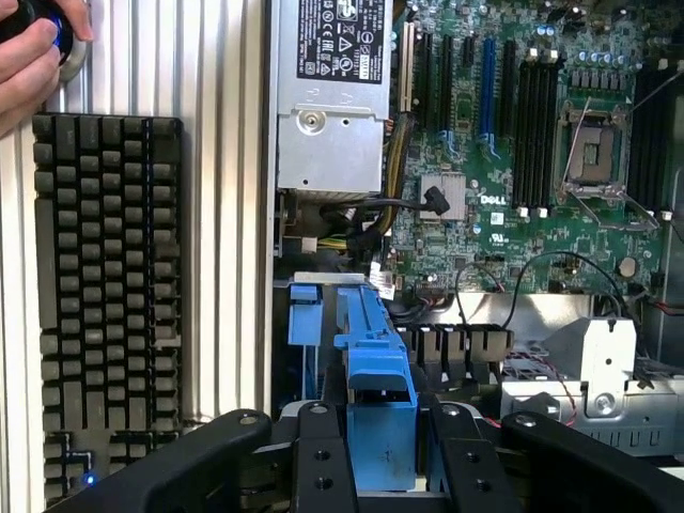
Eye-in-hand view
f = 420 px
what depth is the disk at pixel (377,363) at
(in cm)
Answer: 12.4 cm
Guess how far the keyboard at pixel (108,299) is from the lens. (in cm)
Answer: 37.6 cm
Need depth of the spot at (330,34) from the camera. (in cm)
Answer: 24.3 cm
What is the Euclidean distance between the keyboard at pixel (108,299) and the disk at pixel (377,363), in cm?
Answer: 33.5 cm
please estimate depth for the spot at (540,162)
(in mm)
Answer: 416 mm
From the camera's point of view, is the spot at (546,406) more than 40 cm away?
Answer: no
